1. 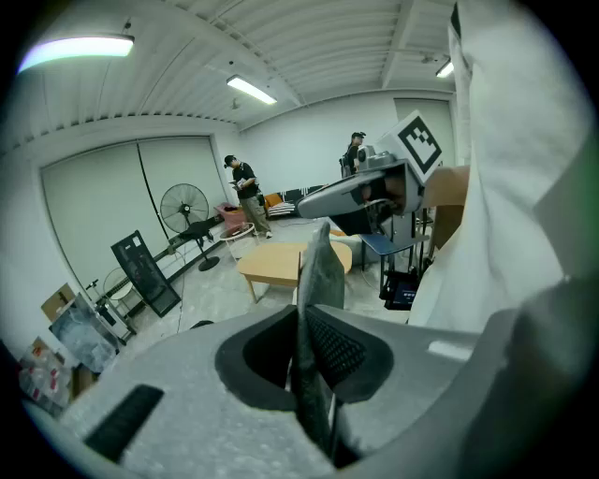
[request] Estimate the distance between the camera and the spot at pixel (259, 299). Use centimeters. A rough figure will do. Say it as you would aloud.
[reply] one hundred forty-one centimetres
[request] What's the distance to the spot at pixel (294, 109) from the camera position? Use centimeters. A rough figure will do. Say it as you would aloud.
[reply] two hundred ninety-six centimetres
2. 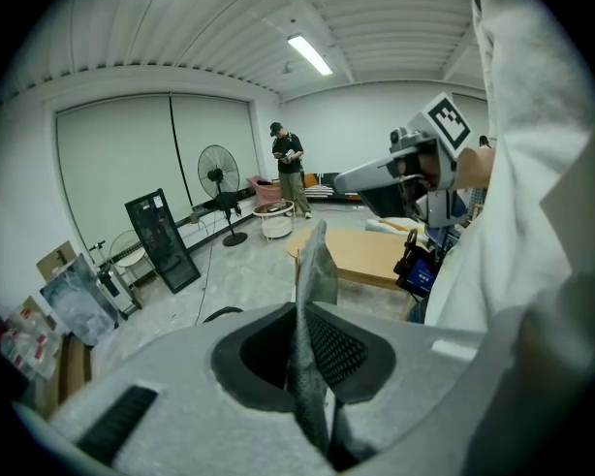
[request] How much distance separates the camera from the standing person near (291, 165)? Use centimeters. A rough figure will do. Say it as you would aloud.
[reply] two hundred thirty-eight centimetres
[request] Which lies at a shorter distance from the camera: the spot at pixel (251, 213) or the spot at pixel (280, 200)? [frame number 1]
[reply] the spot at pixel (251, 213)
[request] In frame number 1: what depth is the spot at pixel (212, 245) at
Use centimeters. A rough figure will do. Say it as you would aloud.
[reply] two hundred ninety-three centimetres
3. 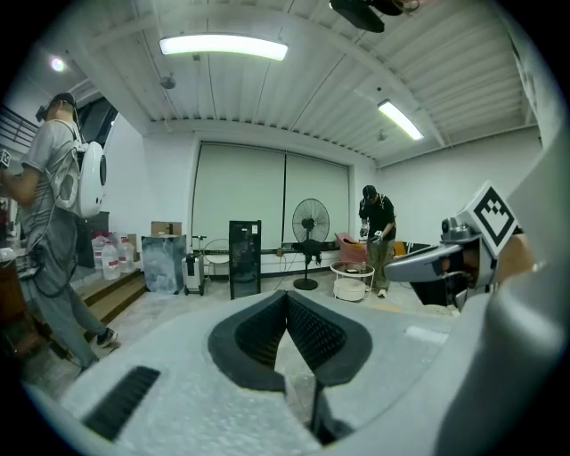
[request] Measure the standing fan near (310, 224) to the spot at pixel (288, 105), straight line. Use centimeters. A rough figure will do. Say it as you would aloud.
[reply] two hundred twelve centimetres
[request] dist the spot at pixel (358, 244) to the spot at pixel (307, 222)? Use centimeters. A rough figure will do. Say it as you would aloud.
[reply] one hundred forty-three centimetres
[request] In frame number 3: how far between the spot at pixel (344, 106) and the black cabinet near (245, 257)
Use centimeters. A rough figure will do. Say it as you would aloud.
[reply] two hundred eighty-four centimetres
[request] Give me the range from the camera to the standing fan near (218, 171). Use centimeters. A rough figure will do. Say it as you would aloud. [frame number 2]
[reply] one hundred eighty-four centimetres
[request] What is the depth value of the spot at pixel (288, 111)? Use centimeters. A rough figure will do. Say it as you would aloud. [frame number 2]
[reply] three hundred twenty-eight centimetres
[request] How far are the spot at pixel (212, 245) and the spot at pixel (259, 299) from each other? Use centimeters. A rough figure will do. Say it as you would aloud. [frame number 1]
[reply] two hundred twenty-five centimetres
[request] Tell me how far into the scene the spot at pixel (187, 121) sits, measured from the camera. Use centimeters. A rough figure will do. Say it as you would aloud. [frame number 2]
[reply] one hundred seventy-four centimetres
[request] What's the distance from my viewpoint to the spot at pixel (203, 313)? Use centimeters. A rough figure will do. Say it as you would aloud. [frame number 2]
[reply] one hundred thirteen centimetres
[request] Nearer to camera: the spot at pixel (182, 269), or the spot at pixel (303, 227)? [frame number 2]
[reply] the spot at pixel (182, 269)
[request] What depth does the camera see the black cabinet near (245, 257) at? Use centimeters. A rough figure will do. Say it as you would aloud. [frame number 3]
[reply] one hundred sixty-one centimetres
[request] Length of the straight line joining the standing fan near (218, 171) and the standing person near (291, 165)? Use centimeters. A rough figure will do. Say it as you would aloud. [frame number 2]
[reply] one hundred twenty-one centimetres
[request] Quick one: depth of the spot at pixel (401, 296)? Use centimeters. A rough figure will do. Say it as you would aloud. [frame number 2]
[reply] one hundred three centimetres
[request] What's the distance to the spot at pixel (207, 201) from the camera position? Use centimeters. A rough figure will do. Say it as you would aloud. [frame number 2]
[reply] two hundred fifty centimetres
